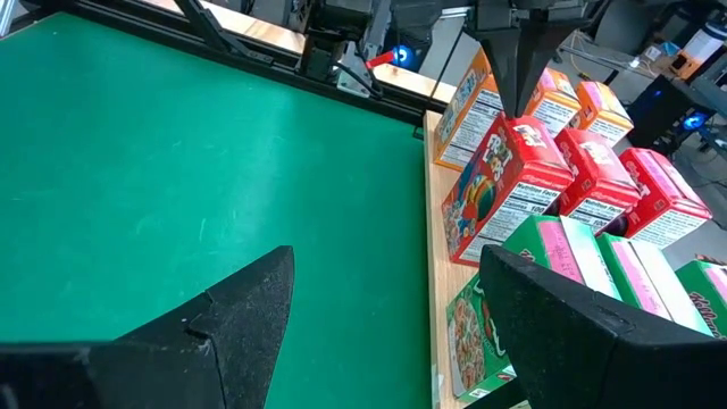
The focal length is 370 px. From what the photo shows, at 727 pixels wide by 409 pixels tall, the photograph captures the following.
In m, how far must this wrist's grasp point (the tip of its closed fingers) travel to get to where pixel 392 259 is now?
0.272

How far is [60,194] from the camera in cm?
31.7

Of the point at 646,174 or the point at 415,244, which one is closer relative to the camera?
the point at 646,174

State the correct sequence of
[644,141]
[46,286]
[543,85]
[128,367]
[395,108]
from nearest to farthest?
[128,367]
[46,286]
[543,85]
[395,108]
[644,141]

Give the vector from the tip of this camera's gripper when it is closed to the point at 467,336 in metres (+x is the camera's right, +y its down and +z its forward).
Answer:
(0.063, 0.075, 0.146)

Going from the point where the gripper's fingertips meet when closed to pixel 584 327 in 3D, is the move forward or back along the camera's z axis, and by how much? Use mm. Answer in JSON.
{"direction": "back", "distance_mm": 44}

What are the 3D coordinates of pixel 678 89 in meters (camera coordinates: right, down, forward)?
(2.291, -0.814, 2.635)

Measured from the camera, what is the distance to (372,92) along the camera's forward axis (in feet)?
1.816

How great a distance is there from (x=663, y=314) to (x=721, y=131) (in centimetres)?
375.3

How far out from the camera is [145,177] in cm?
35.5

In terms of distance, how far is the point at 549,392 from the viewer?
7.6cm

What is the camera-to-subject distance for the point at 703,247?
85.23 inches

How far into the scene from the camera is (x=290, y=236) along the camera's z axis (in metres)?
0.359

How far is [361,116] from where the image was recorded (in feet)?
1.769

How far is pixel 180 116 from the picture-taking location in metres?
0.427

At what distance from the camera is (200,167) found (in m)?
0.385

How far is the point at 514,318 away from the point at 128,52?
22.29 inches

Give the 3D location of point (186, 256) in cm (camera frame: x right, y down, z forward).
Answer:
(-14.9, 4.6, 31.4)

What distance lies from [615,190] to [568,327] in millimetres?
254

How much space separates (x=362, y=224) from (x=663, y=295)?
259 millimetres

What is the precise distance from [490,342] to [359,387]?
11.4 cm

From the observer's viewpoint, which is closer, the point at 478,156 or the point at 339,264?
the point at 478,156

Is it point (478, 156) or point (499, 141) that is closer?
point (499, 141)

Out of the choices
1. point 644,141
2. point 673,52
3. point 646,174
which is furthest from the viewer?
point 673,52

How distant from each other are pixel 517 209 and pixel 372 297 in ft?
0.487

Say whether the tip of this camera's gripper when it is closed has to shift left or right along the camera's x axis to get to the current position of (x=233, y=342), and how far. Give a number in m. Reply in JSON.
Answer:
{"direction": "left", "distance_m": 0.033}

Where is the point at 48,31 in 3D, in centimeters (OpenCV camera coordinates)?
(-39.6, -21.6, 46.3)
